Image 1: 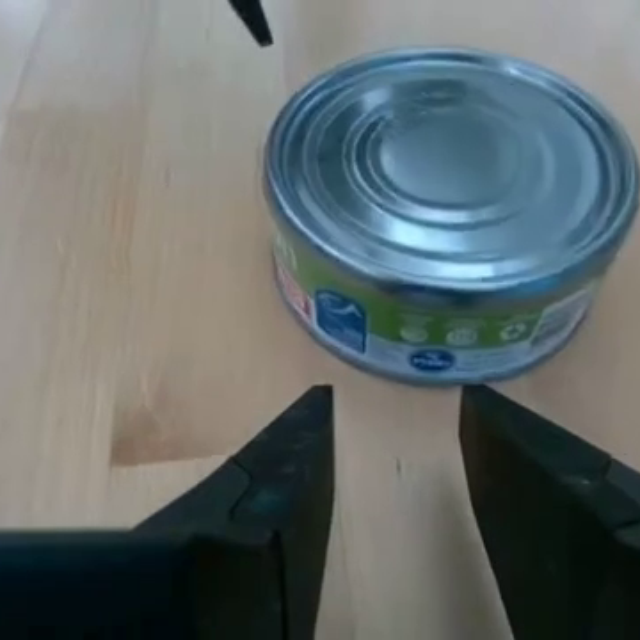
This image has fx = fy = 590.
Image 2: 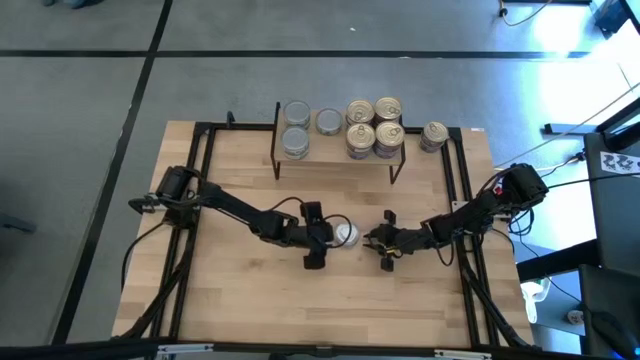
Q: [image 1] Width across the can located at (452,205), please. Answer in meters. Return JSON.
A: {"answer_m": 0.072}
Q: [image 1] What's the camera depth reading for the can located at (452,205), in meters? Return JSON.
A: {"answer_m": 0.117}
